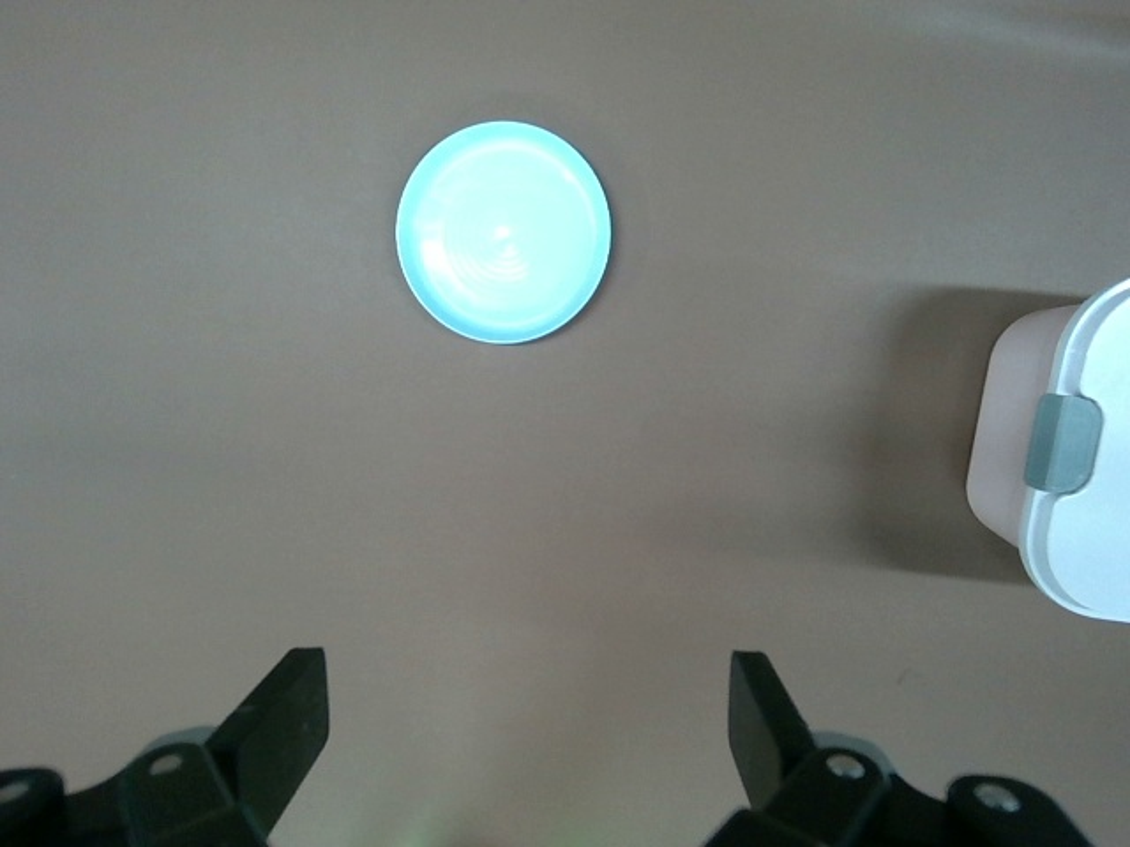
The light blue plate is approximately 18.6 cm in width.
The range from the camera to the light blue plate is 59.7 cm.
